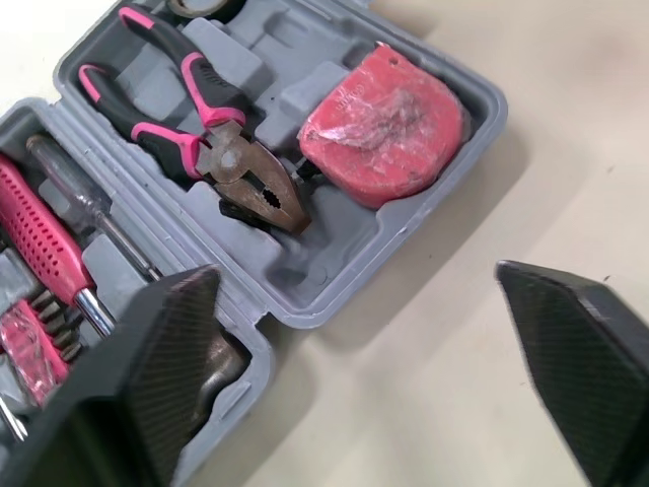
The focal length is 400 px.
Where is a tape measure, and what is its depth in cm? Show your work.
Pixel: (382, 131)
Endpoints: (338, 185), (435, 77)
Span in the image = sqrt((435 - 338)**2 + (185 - 77)**2) = 145 px
Physical span ~ 5.4 cm
Distance = focal length * physical span / span in the image = 400 * 5.4 / 145 = 14.9 cm
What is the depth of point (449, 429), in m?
0.132
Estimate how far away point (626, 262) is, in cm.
13.0
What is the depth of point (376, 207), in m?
0.149
